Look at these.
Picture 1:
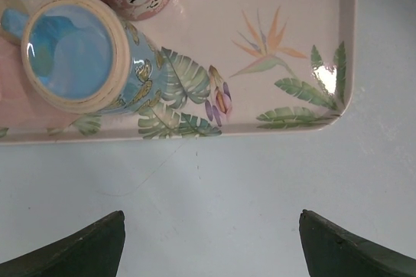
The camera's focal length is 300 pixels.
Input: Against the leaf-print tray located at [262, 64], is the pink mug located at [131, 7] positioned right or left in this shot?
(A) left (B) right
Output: A
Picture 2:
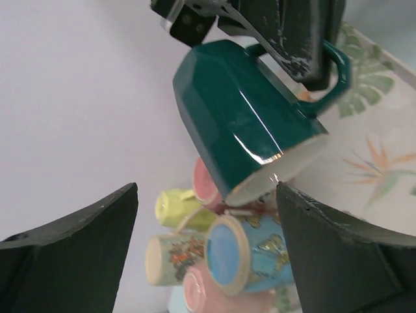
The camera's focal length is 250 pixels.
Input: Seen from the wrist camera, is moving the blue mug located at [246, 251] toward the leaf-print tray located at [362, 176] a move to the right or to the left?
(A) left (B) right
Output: B
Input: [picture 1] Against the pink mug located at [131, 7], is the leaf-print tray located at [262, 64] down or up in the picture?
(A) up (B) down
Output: B
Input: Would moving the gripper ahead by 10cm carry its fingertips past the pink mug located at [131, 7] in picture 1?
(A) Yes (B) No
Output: B
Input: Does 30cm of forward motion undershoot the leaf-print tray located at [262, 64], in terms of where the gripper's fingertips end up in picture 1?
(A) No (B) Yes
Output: A
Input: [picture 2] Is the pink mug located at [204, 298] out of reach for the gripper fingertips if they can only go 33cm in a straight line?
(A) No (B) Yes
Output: A
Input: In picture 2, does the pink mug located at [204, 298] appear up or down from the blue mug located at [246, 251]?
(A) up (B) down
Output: B
